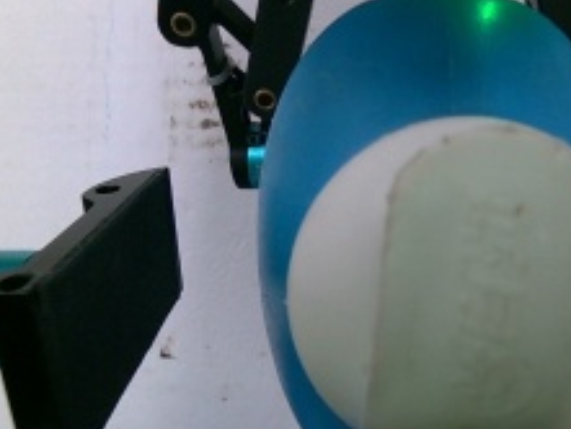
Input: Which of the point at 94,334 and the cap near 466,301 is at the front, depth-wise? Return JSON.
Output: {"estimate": "cap near 466,301"}
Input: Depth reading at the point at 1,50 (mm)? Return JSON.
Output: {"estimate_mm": 347}
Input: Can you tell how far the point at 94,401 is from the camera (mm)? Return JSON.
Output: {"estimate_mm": 84}
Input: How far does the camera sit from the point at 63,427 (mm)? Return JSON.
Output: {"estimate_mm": 77}
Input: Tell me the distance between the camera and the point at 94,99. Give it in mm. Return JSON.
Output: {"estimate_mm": 339}
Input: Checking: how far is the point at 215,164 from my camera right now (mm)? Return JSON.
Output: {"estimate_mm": 329}
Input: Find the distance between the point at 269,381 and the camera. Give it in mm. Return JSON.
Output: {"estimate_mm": 332}
